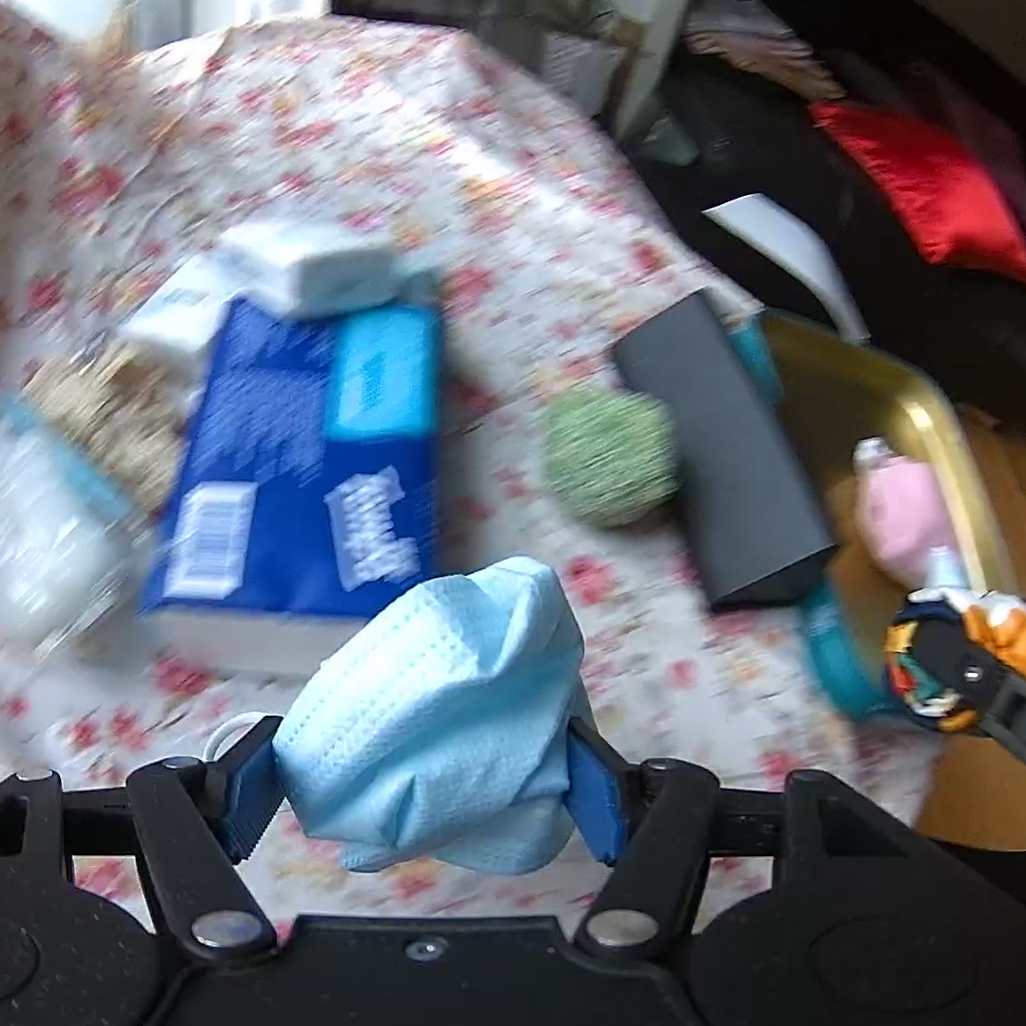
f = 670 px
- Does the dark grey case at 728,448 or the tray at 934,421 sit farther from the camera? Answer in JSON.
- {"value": "tray"}
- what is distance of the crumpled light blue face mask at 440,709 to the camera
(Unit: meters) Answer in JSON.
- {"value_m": 0.113}
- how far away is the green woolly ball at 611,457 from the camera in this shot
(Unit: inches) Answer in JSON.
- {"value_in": 10.2}
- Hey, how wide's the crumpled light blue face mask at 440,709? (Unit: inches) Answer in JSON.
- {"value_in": 2.5}
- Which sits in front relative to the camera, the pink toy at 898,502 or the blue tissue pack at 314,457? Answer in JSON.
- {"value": "blue tissue pack"}
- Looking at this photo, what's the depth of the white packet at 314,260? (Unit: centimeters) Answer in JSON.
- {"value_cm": 22.9}
